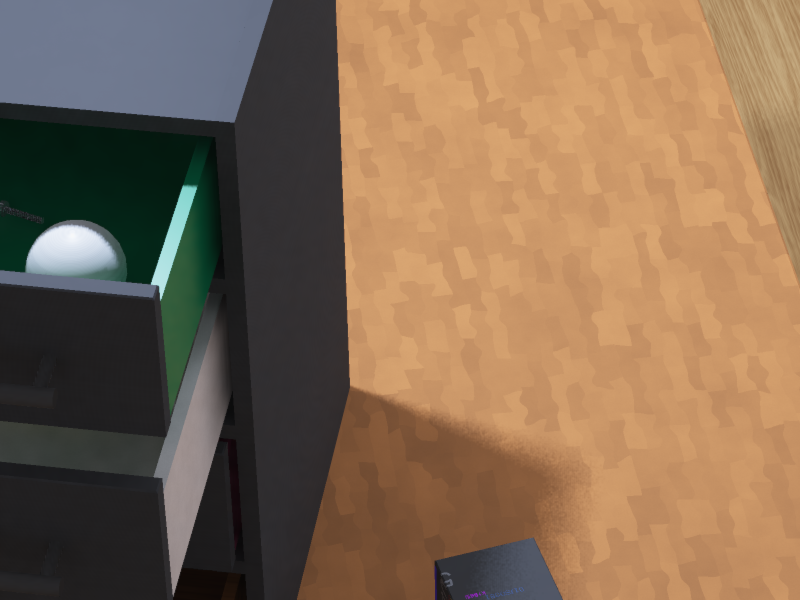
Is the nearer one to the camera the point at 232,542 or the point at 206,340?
the point at 206,340

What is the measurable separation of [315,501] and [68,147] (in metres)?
0.371

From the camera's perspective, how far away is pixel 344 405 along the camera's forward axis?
2.387m

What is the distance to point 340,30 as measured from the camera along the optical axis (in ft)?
8.917

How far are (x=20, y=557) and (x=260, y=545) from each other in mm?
235

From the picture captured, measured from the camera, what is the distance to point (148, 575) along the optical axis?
188.5 centimetres

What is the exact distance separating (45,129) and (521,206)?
1.925ft

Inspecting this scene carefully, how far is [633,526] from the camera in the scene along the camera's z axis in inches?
90.48

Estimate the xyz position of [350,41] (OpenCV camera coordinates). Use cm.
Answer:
(-3.9, -20.5, 270.7)

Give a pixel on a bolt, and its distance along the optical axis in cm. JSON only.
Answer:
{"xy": [18, 213], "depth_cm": 198.3}

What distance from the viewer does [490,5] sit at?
273.9 centimetres

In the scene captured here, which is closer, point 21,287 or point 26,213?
point 21,287

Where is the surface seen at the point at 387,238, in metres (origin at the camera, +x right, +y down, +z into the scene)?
(-0.009, -0.046, 2.526)

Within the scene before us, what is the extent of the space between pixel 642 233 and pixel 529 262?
9.0 centimetres

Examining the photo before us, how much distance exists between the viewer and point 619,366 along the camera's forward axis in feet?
7.930

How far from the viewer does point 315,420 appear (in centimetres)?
226.1

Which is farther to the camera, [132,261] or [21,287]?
[132,261]

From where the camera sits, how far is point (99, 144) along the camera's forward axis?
203.9cm
